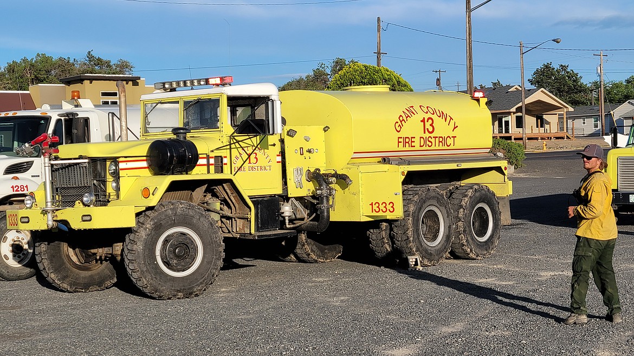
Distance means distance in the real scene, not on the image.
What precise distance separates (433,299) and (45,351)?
421cm

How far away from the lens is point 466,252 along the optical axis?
12.1 metres

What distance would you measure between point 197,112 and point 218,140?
0.65 meters

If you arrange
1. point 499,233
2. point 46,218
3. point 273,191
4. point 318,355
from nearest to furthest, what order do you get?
point 318,355, point 46,218, point 273,191, point 499,233

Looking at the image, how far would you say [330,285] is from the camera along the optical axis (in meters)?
9.78

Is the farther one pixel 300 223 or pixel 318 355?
pixel 300 223

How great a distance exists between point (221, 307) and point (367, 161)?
372 centimetres

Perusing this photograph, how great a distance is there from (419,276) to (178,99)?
4.12m

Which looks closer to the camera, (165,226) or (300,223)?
(165,226)

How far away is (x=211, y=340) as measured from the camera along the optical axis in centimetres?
695

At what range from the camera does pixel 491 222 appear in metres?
12.5

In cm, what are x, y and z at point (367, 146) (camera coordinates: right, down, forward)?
(74, -47, 1111)

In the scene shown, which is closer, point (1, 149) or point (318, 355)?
point (318, 355)

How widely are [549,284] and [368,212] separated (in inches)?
106

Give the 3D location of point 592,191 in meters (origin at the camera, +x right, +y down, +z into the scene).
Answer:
(2.62, 0.13, 7.22)

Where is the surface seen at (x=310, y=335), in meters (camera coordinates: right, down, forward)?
(-0.06, 1.47, 7.05)

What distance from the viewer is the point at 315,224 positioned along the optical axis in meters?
11.0

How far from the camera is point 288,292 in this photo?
9289mm

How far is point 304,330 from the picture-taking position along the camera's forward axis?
7254mm

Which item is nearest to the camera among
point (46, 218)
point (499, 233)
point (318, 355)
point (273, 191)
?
point (318, 355)

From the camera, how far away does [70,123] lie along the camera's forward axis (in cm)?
1229

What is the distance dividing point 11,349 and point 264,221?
12.9ft

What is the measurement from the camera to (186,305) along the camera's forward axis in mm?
8531
